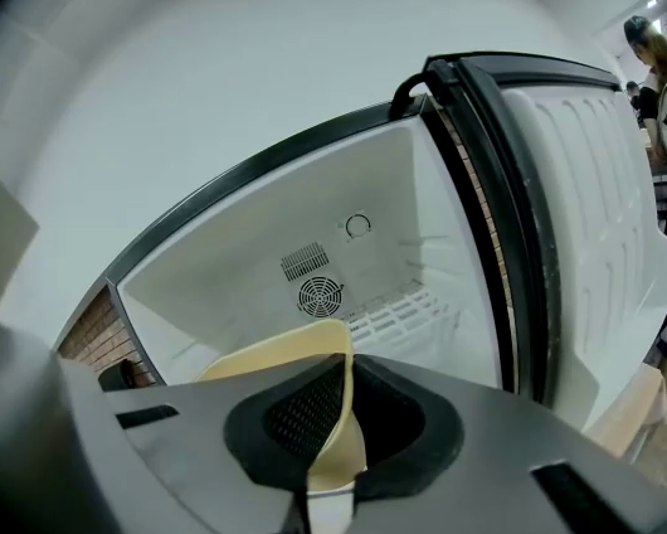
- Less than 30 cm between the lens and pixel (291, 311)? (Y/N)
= N
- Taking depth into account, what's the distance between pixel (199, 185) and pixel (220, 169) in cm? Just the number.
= 7.5
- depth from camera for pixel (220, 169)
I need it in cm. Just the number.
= 43.3
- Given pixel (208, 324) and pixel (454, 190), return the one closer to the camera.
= pixel (454, 190)
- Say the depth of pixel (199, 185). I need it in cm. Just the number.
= 43.8
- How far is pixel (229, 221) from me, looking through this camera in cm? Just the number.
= 17.3
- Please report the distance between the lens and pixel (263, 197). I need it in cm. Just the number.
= 16.2
